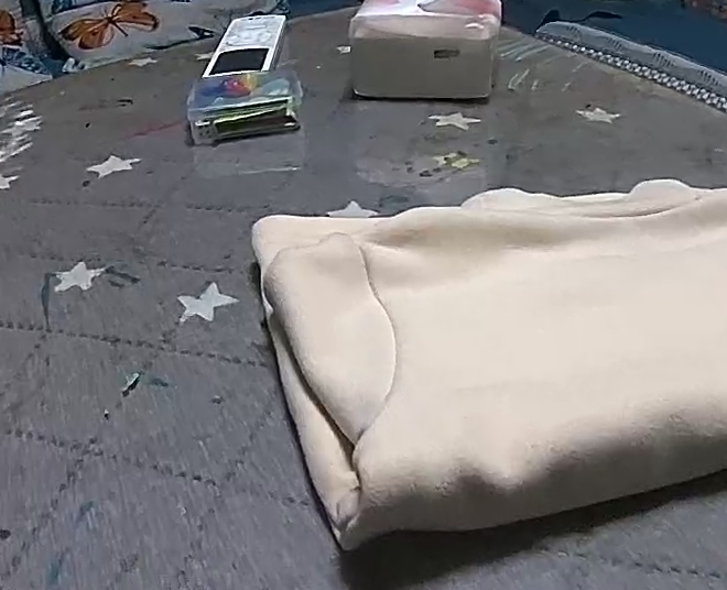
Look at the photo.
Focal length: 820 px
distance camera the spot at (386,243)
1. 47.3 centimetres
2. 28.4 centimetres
2
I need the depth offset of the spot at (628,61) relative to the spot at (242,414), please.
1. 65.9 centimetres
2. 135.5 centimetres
2
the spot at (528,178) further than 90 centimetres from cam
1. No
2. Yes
1
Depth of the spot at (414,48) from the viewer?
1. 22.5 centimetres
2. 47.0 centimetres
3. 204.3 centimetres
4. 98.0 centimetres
2
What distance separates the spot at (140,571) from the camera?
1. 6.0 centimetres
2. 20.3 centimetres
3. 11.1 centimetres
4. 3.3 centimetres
2
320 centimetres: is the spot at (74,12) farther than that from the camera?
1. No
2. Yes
1
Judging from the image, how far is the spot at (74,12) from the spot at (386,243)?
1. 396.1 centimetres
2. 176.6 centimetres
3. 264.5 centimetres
2
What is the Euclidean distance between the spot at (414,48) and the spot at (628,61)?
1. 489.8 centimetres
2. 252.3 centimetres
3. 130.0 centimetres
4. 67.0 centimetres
3
